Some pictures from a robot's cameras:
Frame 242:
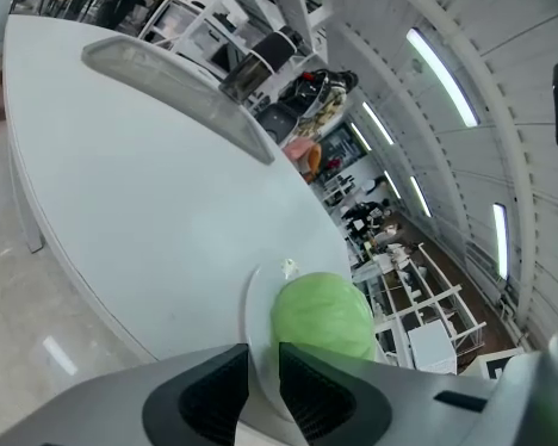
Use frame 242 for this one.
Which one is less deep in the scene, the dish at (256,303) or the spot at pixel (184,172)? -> the dish at (256,303)
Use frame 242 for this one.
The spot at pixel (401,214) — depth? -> 5.20 m
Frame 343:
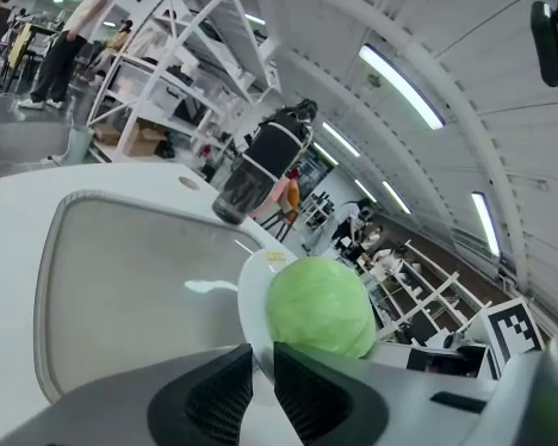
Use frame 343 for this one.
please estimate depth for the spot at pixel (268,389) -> 0.14 m
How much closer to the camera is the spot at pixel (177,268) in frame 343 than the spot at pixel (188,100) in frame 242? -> 0.04 m
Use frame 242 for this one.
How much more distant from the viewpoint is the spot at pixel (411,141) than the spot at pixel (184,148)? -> 3.53 m
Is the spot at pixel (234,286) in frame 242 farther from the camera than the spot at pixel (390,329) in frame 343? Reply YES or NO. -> NO
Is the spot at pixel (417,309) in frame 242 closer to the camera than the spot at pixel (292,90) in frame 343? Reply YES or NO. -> YES
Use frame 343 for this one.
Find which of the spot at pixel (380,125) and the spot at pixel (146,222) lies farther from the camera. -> the spot at pixel (380,125)
